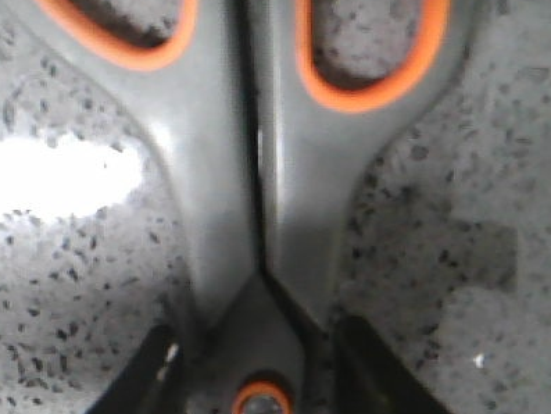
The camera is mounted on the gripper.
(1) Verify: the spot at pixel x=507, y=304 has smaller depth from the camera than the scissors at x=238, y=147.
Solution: No
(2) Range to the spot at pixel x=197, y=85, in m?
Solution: 0.105 m
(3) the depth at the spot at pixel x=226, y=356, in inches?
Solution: 4.7 in
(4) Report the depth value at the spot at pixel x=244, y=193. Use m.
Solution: 0.110 m
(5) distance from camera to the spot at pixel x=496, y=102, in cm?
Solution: 12.0 cm
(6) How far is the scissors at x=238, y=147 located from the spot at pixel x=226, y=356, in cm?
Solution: 3.7 cm
